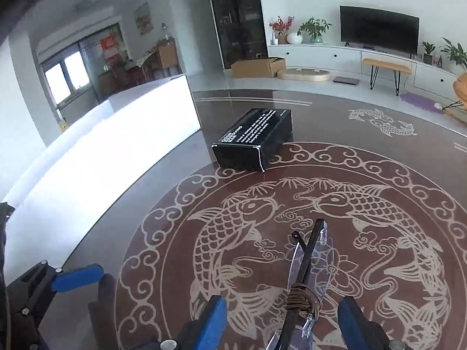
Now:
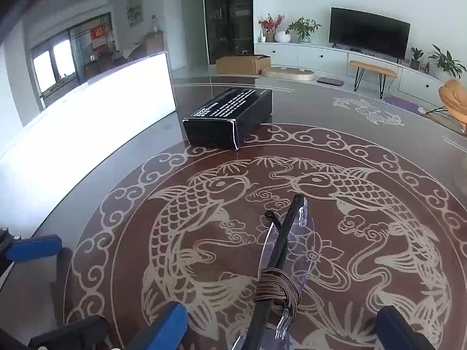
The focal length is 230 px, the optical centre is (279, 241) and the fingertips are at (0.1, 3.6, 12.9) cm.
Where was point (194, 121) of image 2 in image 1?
[223, 146]
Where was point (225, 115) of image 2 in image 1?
[250, 141]
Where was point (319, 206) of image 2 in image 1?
[337, 224]
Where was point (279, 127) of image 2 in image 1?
[300, 146]
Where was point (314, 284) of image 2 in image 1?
[333, 293]
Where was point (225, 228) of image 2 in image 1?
[259, 247]
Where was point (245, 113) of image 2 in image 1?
[269, 137]
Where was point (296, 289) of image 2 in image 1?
[317, 298]
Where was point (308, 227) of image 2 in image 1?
[328, 244]
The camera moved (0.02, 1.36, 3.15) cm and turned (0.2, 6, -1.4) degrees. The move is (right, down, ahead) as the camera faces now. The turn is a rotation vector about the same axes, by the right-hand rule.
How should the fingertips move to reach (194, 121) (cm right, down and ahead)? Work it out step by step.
Match in image 1: (223, 146)
Lens distortion: too large to triangulate
Depth by eye ≈ 19.0 cm
Right of the camera ≈ -8.3 cm
Down from the camera ≈ -11.7 cm
From the fingertips = (right, down, depth) - fingertips = (-8.3, -11.7, 19.0) - (0.1, 3.6, 12.9) = (-8.4, -15.3, 6.1) cm
Is that point where the fingertips would close? no
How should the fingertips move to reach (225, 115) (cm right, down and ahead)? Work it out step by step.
Match in image 1: (250, 141)
Lens distortion: too large to triangulate
Depth by eye ≈ 18.9 cm
Right of the camera ≈ -5.2 cm
Down from the camera ≈ -11.9 cm
From the fingertips = (right, down, depth) - fingertips = (-5.2, -11.9, 18.9) - (0.1, 3.6, 12.9) = (-5.3, -15.5, 6.0) cm
Is that point where the fingertips would close? no
